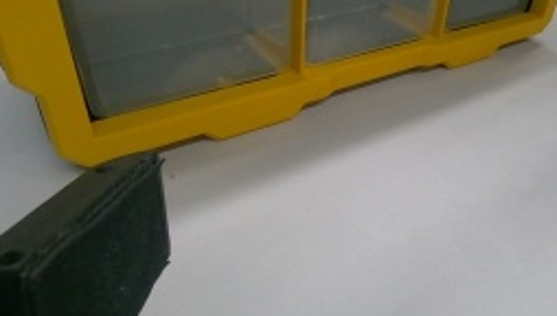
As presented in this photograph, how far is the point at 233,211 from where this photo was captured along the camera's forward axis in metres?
0.234

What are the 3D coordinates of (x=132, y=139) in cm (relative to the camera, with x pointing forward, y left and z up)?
(24.9, 7.2, 1.0)

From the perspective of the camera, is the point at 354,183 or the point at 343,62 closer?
the point at 354,183

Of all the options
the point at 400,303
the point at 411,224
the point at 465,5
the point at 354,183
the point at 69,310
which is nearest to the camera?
the point at 69,310

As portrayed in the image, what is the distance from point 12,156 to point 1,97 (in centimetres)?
6.7

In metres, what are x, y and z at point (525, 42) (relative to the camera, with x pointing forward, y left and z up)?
(0.394, -0.219, 0.102)

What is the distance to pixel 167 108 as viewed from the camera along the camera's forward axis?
0.260 metres

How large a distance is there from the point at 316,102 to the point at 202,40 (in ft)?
0.294

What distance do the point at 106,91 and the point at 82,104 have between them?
2.1 centimetres

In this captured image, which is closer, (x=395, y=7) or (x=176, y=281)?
(x=176, y=281)

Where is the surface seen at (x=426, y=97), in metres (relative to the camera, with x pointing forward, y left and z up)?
(0.318, -0.103, 0.042)

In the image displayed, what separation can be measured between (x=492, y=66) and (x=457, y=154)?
132 millimetres

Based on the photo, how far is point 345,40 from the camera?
304mm

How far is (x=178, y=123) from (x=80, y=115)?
1.88 inches

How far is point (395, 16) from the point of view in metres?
0.314

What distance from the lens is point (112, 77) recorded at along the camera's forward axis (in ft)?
0.799

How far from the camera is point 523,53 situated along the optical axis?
377 millimetres

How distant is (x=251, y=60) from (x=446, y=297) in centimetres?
16.5

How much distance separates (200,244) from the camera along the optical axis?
0.716 ft

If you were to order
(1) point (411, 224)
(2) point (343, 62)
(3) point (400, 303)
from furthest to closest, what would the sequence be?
(2) point (343, 62)
(1) point (411, 224)
(3) point (400, 303)

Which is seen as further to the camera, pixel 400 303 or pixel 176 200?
pixel 176 200

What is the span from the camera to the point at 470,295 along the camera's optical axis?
193 mm

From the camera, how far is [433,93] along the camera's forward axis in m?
0.324
